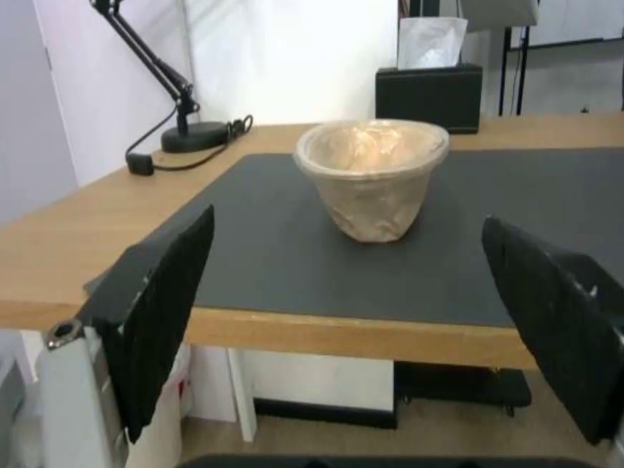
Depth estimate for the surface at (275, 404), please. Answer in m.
1.233
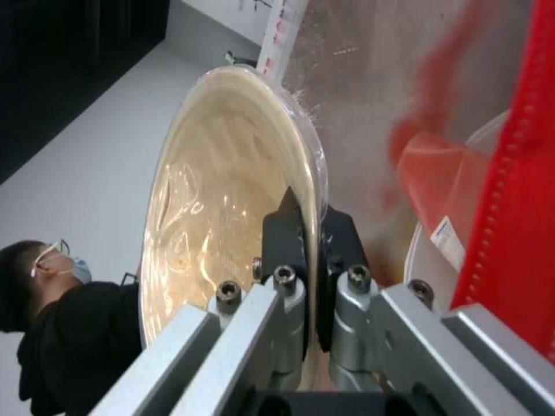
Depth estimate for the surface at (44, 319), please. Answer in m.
0.725
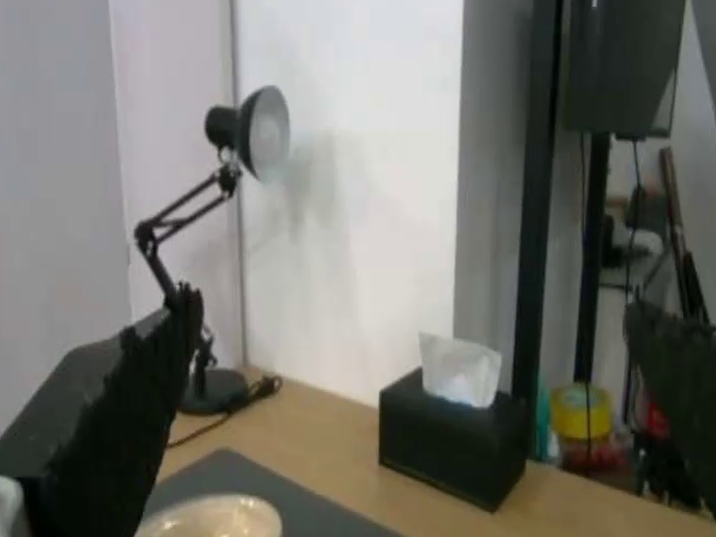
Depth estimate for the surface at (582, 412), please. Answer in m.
1.003
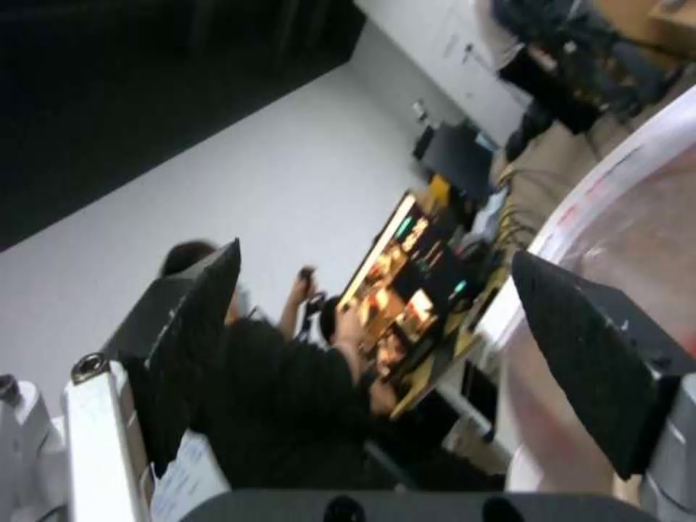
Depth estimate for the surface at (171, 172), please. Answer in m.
3.064
